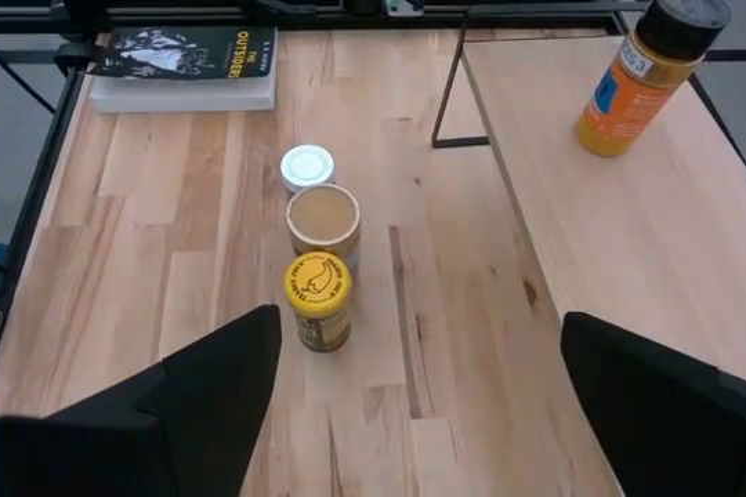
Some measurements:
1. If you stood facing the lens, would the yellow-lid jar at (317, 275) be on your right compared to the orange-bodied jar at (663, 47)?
yes
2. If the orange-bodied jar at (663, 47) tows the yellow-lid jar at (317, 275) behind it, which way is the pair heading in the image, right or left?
right
